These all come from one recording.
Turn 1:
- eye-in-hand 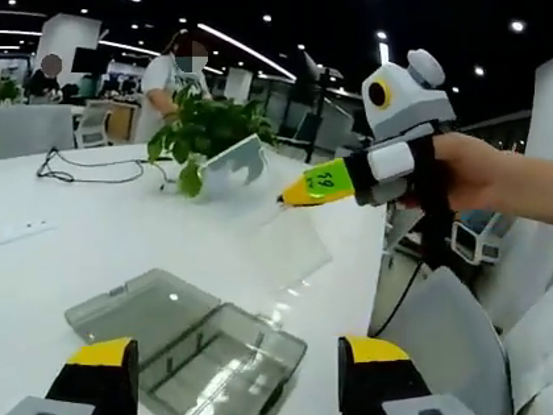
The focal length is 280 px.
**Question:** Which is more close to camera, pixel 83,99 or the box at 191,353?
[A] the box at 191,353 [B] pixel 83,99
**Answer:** A

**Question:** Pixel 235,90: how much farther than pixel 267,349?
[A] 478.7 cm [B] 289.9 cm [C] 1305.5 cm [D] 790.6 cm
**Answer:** A

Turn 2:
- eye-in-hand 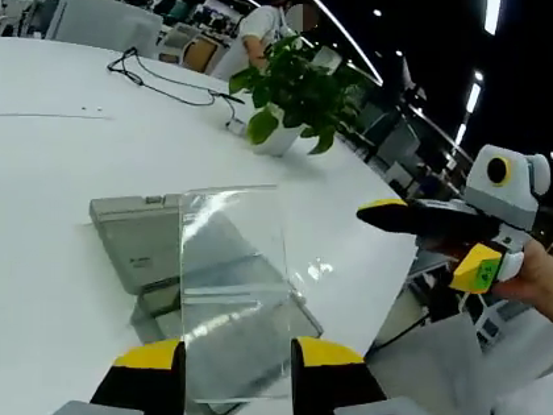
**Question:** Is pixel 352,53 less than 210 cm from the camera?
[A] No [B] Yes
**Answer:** A

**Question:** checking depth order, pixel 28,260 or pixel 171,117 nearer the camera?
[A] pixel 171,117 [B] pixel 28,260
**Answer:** B

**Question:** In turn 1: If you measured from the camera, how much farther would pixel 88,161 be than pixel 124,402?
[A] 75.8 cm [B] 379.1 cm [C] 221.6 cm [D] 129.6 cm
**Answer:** A

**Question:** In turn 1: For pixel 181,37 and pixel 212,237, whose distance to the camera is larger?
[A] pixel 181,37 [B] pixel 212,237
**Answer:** A

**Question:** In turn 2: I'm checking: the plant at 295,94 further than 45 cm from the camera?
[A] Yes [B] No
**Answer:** A

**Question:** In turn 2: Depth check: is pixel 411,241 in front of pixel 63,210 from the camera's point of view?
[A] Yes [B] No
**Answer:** B

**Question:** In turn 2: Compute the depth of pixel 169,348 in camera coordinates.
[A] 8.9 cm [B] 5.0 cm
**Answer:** A

